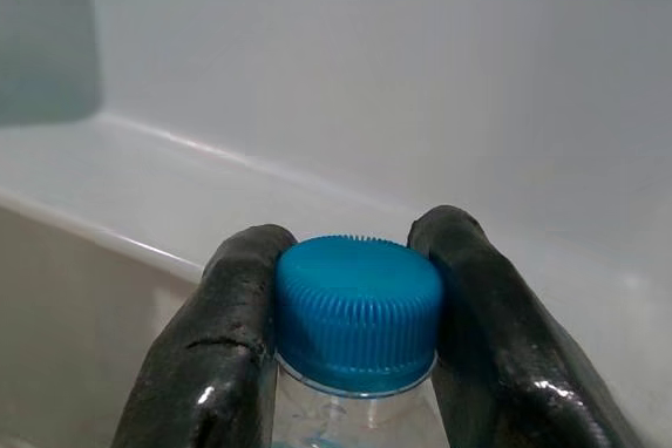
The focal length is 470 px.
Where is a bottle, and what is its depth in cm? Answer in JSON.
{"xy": [334, 312], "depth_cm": 7.0}
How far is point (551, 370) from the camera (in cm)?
5.9
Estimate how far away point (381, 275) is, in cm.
7.8
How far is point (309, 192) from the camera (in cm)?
18.2
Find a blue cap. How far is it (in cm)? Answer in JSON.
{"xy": [360, 300], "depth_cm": 7.1}
